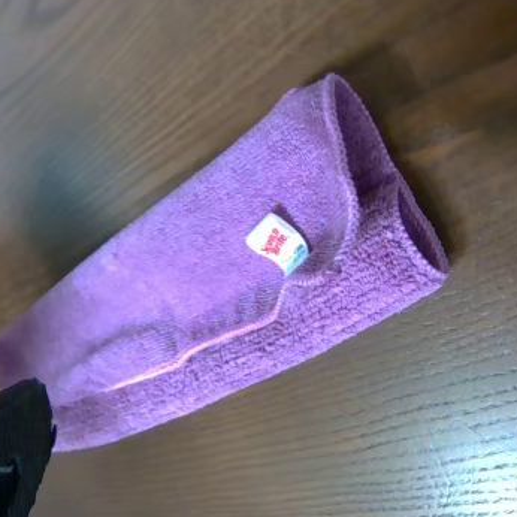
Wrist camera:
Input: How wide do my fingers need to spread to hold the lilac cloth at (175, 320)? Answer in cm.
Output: Around 9.5 centimetres, I'd say.
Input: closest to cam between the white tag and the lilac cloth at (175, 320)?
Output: The white tag sits closer.
